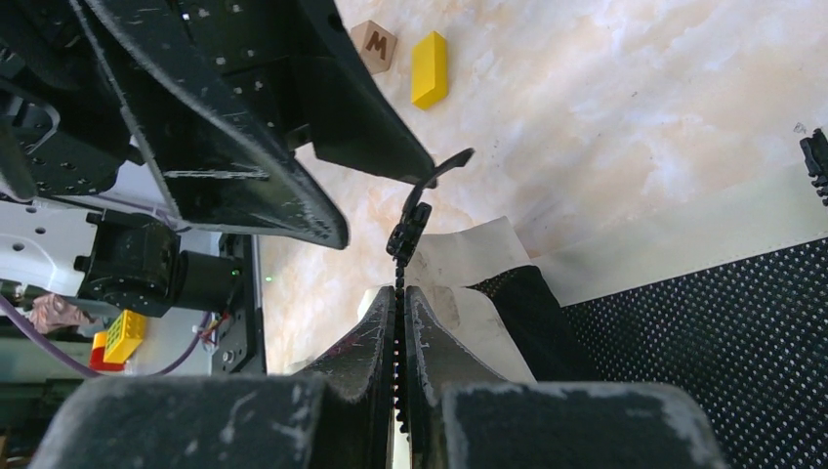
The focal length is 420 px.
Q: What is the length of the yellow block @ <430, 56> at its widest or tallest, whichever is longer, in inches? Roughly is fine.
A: 2 inches
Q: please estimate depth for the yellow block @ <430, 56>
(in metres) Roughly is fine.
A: 0.30 metres
